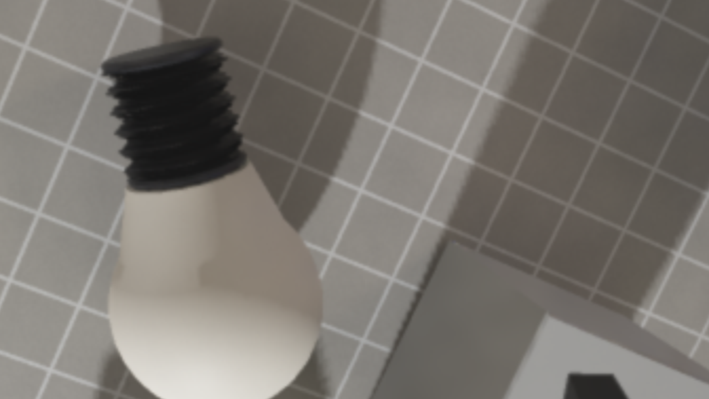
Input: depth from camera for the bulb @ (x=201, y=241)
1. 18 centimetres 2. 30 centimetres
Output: 1. 18 centimetres
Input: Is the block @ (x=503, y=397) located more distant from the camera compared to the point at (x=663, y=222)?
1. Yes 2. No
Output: 2. No
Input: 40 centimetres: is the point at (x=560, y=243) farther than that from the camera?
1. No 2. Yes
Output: 1. No
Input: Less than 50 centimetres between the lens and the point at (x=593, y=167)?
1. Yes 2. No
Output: 1. Yes
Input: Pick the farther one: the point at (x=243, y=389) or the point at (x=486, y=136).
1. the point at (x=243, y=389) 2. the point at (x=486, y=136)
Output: 2. the point at (x=486, y=136)
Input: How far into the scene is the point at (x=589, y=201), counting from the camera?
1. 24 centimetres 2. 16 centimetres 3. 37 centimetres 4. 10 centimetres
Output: 1. 24 centimetres
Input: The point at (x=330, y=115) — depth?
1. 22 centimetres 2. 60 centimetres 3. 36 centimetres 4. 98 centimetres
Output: 1. 22 centimetres
